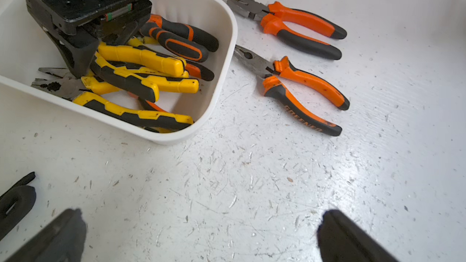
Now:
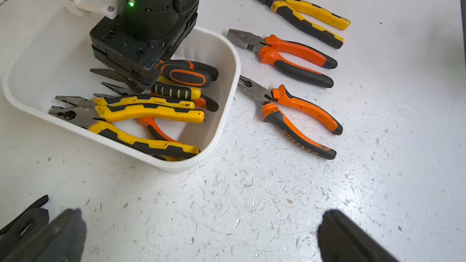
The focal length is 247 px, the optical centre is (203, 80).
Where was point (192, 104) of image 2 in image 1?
[186, 74]
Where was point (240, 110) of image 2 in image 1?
[240, 84]
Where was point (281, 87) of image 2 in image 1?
[284, 59]
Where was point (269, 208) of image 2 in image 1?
[268, 186]
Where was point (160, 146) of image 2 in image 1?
[151, 116]
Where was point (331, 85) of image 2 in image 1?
[339, 57]
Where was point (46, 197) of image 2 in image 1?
[33, 174]
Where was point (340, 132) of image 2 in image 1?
[346, 107]
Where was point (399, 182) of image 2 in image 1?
[407, 161]
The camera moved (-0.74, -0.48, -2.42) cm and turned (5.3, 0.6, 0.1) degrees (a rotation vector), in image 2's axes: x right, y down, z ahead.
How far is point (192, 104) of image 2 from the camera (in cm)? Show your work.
In image 1: (186, 74)
Lens distortion: small
Without the rotation = (186, 74) rotated by (-5.3, -0.6, -0.1) degrees = (183, 97)
Parallax in x = 183 - 192 = -9 px, too small to triangulate
Depth ≈ 29.1 cm
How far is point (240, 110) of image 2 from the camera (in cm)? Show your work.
In image 1: (240, 84)
Lens distortion: small
Without the rotation = (240, 84) rotated by (-5.3, -0.6, -0.1) degrees = (238, 107)
Parallax in y = 107 - 110 = -3 px, too small to triangulate
Depth ≈ 32.5 cm
